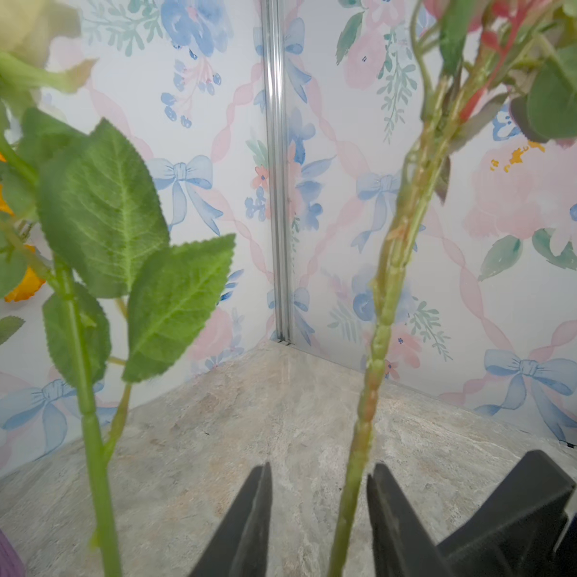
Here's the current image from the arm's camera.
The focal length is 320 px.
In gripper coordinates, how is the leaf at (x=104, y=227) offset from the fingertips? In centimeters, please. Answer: You'd move 7.5cm to the left, 5.7cm up and 5.2cm forward.
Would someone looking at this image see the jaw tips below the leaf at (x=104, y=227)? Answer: Yes.
